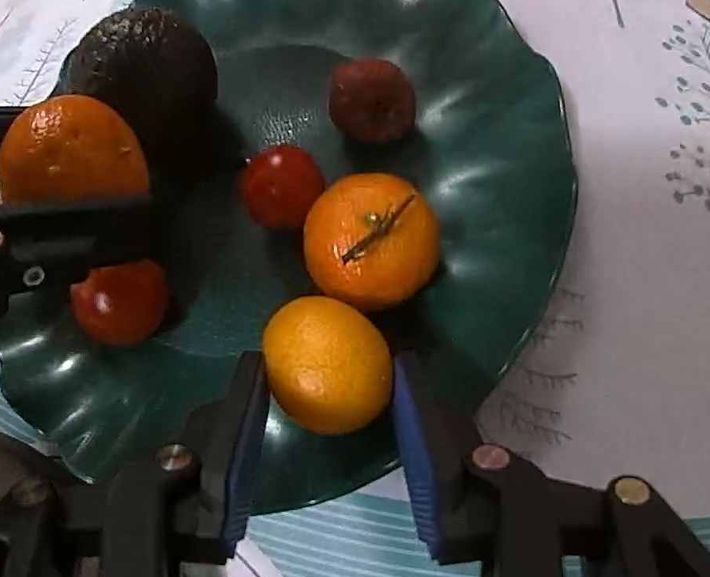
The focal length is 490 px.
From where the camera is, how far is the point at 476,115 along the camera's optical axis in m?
0.16

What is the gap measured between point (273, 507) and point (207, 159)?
0.13 meters

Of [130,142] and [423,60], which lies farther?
[423,60]

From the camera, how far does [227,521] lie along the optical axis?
0.07 metres

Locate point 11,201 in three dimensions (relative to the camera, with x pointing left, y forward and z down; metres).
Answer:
(0.087, 0.099, -0.020)

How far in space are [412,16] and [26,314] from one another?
20.3 cm

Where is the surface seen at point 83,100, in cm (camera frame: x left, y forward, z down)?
(7.1, 10.5, -4.8)

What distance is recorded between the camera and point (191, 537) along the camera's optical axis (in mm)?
69

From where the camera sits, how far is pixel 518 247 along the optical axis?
0.14 metres

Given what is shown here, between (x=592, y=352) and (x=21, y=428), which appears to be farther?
(x=21, y=428)

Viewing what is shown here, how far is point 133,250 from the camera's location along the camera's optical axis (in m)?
0.11

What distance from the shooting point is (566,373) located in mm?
141

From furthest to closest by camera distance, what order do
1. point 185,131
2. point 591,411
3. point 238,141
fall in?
point 238,141
point 185,131
point 591,411

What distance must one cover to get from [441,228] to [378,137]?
1.48 inches

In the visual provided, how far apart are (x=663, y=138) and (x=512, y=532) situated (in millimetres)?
166

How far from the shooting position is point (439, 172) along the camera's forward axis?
0.16 m

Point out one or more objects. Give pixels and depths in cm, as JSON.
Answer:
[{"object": "smaller orange", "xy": [327, 364], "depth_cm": 10.9}]

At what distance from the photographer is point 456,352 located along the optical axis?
0.13m
